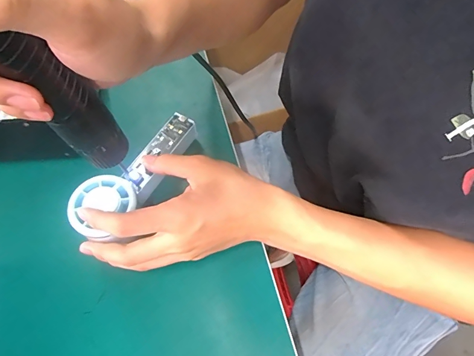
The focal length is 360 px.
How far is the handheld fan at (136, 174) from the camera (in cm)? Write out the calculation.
Edge pixels: (176, 112), (100, 242)
Physical size ~ 14.3 cm
Size in pixels = sqrt((176 - 100)**2 + (242 - 112)**2) = 151 px
Depth = focal length * physical size / size in pixels = 360 * 14.3 / 151 = 34.1 cm
